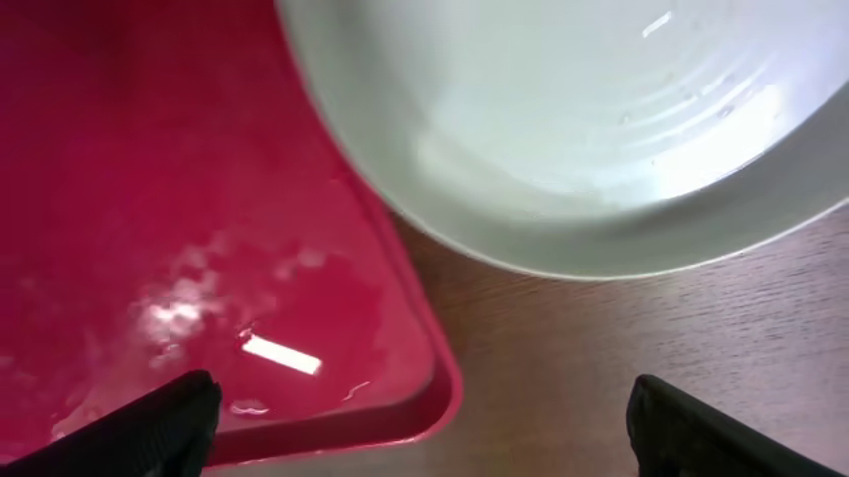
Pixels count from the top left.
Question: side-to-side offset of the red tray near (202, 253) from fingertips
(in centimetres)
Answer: Roughly 10.3 centimetres left.

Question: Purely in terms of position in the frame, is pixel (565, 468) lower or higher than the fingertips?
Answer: In the frame, pixel (565, 468) appears lower than the fingertips.

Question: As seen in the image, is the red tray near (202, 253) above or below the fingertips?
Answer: In the image, the red tray near (202, 253) is above the fingertips.

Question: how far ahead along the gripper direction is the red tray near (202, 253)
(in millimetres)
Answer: The red tray near (202, 253) is 108 millimetres ahead.

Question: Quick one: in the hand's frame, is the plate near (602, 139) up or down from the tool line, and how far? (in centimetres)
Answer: It's 3.9 centimetres up in the gripper's frame.

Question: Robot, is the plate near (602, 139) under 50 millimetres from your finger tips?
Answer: No

